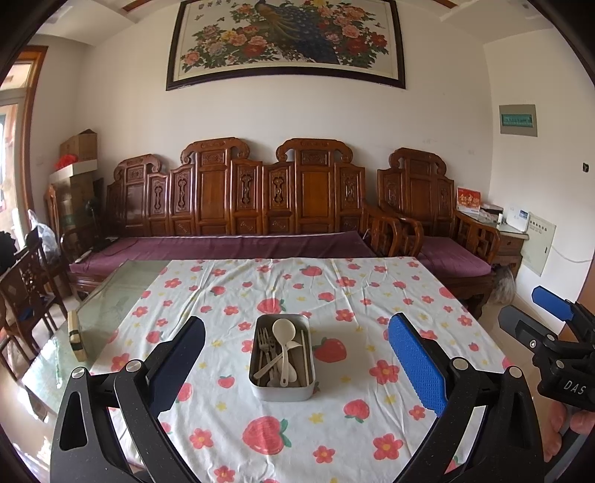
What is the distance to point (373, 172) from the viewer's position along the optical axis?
151.4cm

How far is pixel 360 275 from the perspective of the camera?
804 mm

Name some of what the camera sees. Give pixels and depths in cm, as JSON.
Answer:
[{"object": "cloth-covered bench", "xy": [186, 249], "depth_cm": 127.8}, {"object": "cream spoon", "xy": [270, 366], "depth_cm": 42.6}, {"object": "white tablecloth", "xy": [372, 297], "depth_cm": 68.1}, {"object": "cream ladle", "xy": [285, 347], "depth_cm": 46.3}, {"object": "carved wooden sofa", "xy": [238, 201], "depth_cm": 148.3}]

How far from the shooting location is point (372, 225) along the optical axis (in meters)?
1.31

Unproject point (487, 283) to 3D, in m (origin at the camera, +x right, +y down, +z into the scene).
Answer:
(1.208, 0.195, 1.069)

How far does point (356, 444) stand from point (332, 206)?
138.8 centimetres

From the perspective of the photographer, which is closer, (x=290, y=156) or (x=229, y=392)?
(x=229, y=392)

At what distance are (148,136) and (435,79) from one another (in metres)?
2.34

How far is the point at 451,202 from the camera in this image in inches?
59.08

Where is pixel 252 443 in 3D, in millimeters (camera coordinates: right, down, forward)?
(-75, 320, 278)

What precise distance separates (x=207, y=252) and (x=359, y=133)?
1276mm

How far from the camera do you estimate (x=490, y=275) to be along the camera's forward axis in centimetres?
104.6

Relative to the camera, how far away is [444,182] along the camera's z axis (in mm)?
1471

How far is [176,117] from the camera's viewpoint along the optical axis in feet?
4.28

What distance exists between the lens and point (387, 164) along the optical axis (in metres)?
1.49

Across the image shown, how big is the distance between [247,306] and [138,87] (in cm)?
196.2

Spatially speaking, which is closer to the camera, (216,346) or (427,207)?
(216,346)

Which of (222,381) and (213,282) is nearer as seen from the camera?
(222,381)
